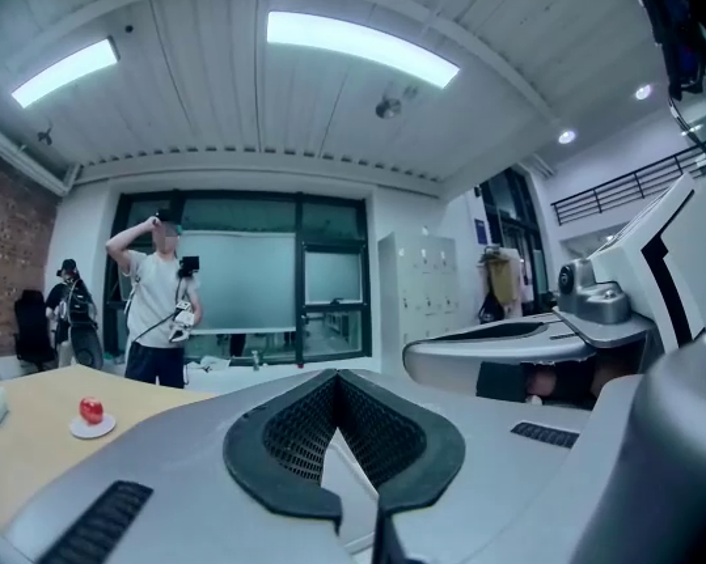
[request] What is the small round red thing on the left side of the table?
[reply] It looks like a red apple.
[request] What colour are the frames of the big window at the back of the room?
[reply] Dark, nearly black
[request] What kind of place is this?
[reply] It is an indoor room like a workshop or lab, with a table, lockers and bright ceiling lights.
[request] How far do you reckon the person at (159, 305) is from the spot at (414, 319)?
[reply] about 7 feet
